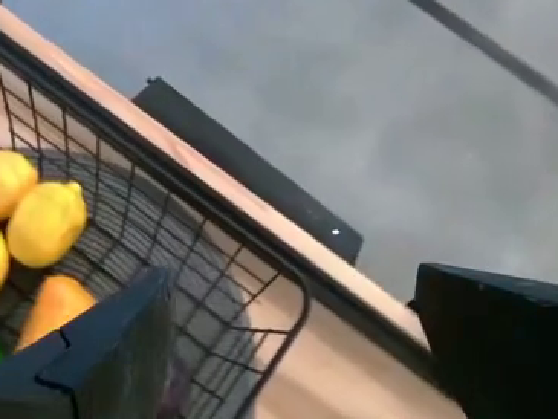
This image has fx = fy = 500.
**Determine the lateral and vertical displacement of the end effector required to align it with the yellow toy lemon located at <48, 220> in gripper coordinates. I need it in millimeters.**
Aligning the claw with the yellow toy lemon located at <48, 220> in the gripper frame takes 161 mm to the left and 86 mm down.

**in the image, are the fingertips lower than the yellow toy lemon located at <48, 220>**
Yes.

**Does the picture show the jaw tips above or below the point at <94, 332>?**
In the picture, the jaw tips are above the point at <94, 332>.

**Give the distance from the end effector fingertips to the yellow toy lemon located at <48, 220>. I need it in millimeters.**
About 298 mm from the yellow toy lemon located at <48, 220>.

